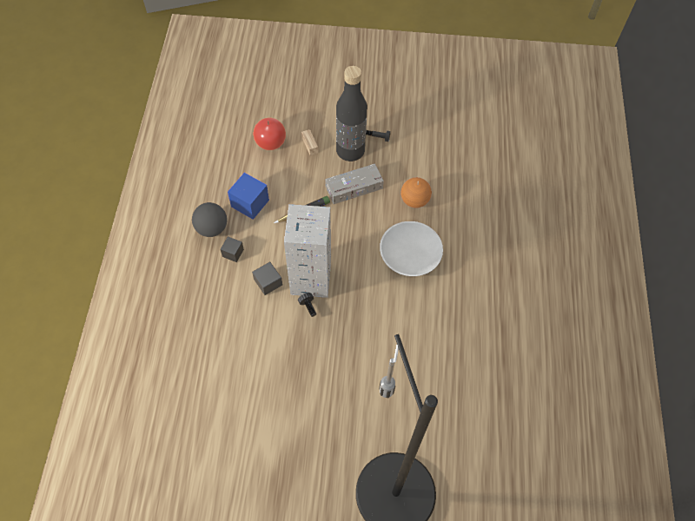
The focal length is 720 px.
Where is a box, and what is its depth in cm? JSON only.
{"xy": [354, 183], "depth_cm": 143.3}
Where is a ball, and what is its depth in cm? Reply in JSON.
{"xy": [209, 220], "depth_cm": 135.1}
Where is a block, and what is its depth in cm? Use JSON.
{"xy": [248, 195], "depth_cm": 138.6}
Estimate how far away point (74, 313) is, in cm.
216.5
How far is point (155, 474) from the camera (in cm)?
118.9
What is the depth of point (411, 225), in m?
1.399
